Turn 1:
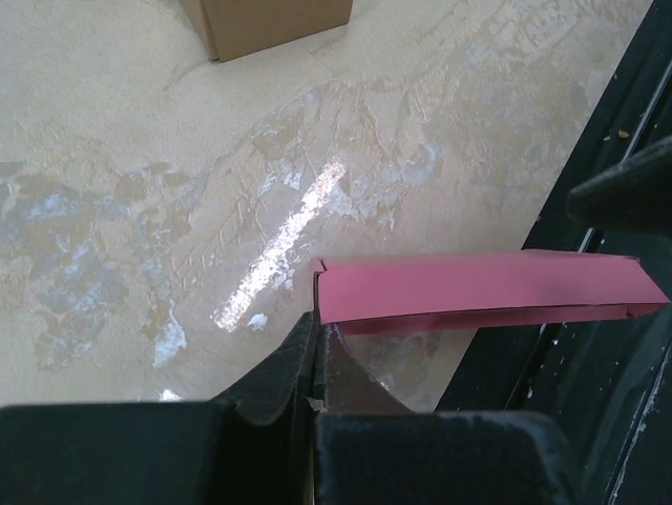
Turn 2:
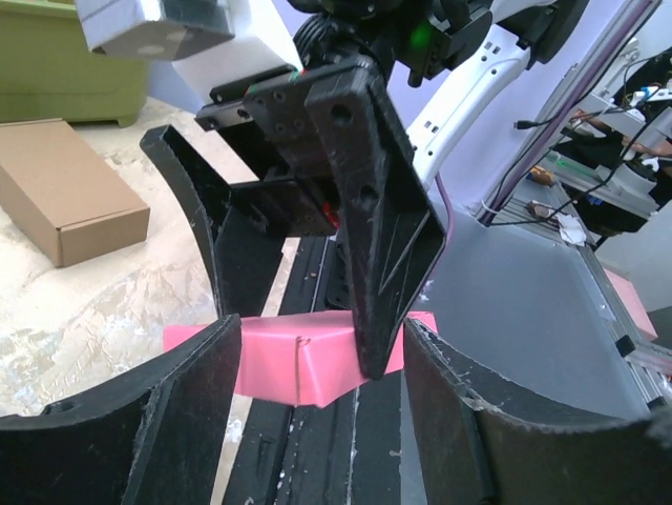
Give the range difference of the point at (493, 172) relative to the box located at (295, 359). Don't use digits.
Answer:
six hundred thirty-five millimetres
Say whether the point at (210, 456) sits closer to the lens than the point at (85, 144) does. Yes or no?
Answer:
yes
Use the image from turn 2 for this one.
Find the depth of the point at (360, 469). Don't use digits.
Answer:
three hundred seventy millimetres
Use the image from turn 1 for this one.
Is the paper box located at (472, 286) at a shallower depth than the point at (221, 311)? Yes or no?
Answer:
yes
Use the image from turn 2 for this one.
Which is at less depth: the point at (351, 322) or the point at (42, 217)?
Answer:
the point at (351, 322)
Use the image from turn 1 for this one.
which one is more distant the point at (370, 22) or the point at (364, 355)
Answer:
the point at (370, 22)
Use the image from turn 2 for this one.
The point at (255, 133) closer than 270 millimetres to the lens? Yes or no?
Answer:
yes
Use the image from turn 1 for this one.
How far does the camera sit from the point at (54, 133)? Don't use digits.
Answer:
two hundred thirty-five millimetres
